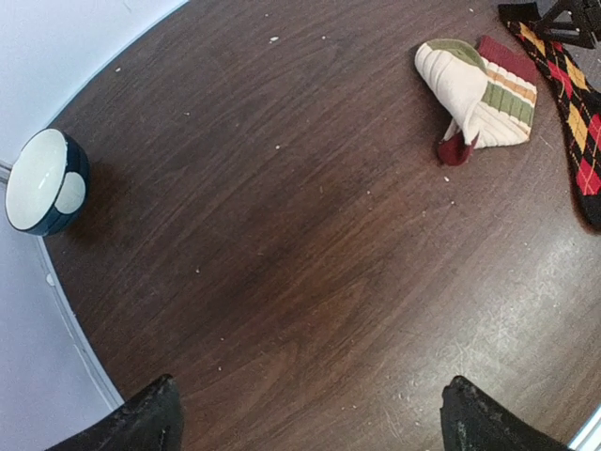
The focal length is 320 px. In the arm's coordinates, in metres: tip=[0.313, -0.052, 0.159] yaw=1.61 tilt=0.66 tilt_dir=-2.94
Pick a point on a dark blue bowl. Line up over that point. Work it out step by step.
Dark blue bowl: at (49, 180)
Spot straight below the gripper: (335, 343)
Offset right in the picture: about -0.266 m
Offset up in the picture: about 0.133 m
Picture right, in the arm's axes = (cos(yaw), sin(yaw)) = (cos(1.61), sin(1.61)) = (-0.039, 0.999)
Picture up, in the arm's axes = (-sin(yaw), cos(yaw)) = (-0.999, -0.039)
Move = offset right * picture right + offset up * picture up = -0.266 * (-0.039, 0.999) + 0.133 * (-0.999, -0.039) = (-0.122, -0.271) m
Target = tip + move = (0.313, -0.052) + (-0.122, -0.271) = (0.191, -0.323) m
Distance to move = sqrt((-0.122)^2 + (-0.271)^2) = 0.297 m
Lined up already (within 0.02 m)? 0.297 >= 0.02, so no
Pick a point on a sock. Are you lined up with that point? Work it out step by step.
Sock: at (503, 113)
Spot straight below the gripper: (335, 343)
Offset right in the picture: about 0.174 m
Offset up in the picture: about 0.206 m
Picture right, in the arm's axes = (cos(yaw), sin(yaw)) = (cos(1.61), sin(1.61)) = (-0.039, 0.999)
Picture up, in the arm's axes = (-sin(yaw), cos(yaw)) = (-0.999, -0.039)
Move = offset right * picture right + offset up * picture up = 0.174 * (-0.039, 0.999) + 0.206 * (-0.999, -0.039) = (-0.213, 0.166) m
Target = tip + move = (0.313, -0.052) + (-0.213, 0.166) = (0.100, 0.114) m
Distance to move = sqrt((-0.213)^2 + 0.166^2) = 0.270 m
Lined up (within 0.02 m)? 0.270 >= 0.02, so no
